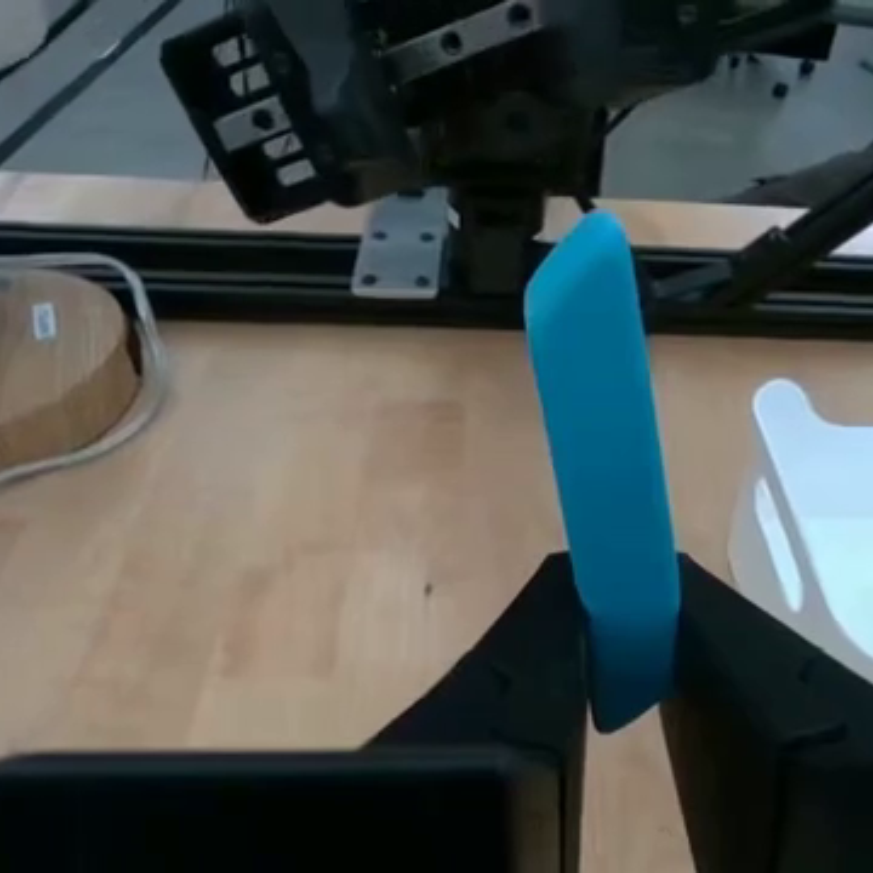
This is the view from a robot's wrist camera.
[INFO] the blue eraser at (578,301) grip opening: 0.011 m
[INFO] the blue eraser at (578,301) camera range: 0.079 m
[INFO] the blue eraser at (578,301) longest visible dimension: 0.053 m
